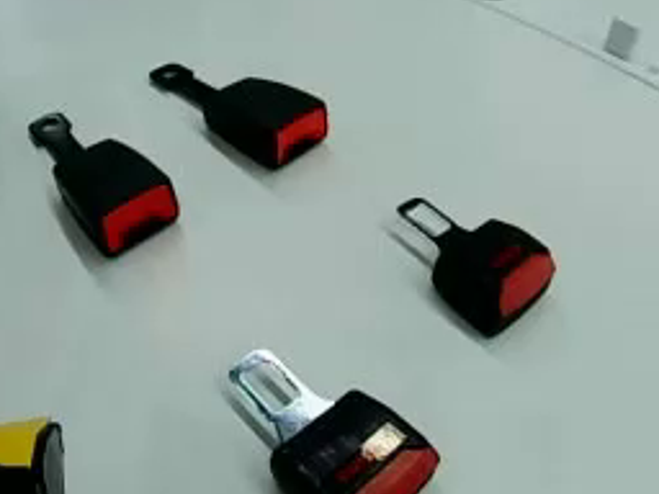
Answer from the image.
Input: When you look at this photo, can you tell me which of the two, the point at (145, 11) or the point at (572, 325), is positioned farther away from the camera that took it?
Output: The point at (145, 11)
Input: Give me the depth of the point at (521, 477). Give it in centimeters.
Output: 22.0 centimetres
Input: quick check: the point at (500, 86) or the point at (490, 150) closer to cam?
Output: The point at (490, 150)
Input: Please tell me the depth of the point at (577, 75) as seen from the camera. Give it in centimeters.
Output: 52.1 centimetres
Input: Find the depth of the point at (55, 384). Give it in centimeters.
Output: 23.1 centimetres
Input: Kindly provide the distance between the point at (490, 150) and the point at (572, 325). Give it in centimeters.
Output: 16.5 centimetres
